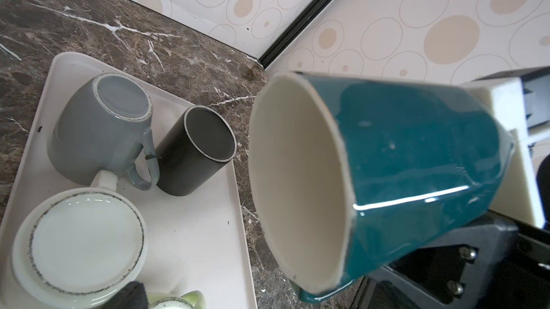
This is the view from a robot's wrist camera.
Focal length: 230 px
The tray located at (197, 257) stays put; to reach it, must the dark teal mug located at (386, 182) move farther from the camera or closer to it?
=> Farther.
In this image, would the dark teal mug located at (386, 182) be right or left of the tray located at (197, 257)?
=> Right.
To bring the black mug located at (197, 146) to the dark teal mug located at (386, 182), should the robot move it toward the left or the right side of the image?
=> Right.
